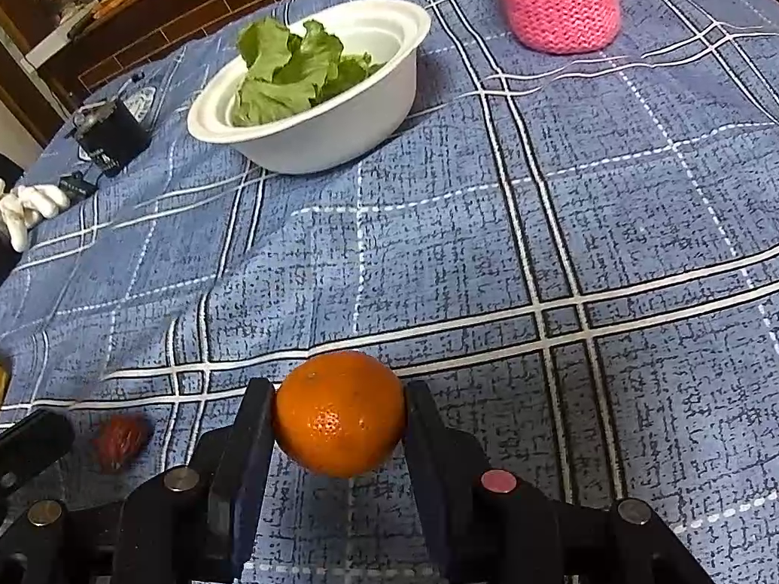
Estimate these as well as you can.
> If the date must end up exactly halfway across the photo, which way does it travel, left or right?
right
> If the camera may only move in a straight line, which of the orange at pixel x=339, y=413 or the date is the shorter trip to bump?
the orange
> If the date is handed over to where the orange at pixel x=339, y=413 sits, which way does it travel in the image, left or right?
right
> Suppose someone insists the orange at pixel x=339, y=413 is not farther from the camera than the date. Are they wrong or right?
right
